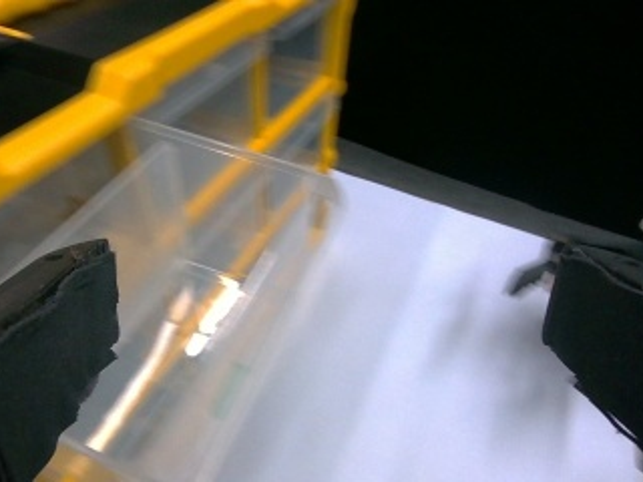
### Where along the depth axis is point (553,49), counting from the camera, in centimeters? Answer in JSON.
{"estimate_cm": 117}

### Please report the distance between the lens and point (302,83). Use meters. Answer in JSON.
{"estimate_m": 0.36}

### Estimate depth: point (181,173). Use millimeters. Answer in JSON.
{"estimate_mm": 196}

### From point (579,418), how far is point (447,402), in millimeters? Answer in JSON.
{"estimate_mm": 122}

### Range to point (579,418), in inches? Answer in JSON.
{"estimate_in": 17}

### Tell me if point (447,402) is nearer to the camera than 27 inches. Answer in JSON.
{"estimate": true}

